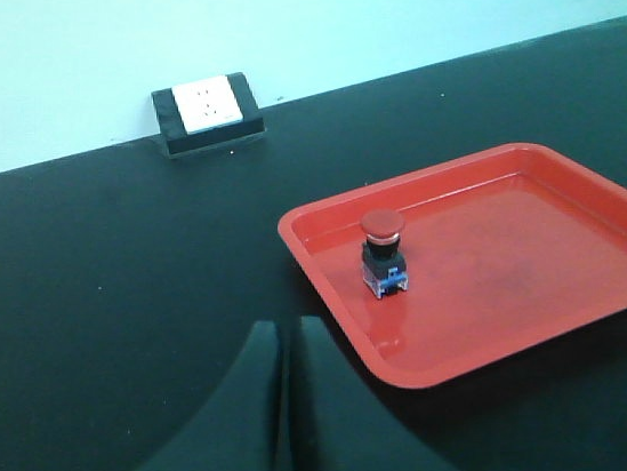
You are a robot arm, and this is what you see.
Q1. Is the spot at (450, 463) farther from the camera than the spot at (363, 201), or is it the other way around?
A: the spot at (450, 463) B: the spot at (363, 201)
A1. B

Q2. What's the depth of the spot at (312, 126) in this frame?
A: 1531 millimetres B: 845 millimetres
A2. B

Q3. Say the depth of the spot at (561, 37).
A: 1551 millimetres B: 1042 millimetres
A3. B

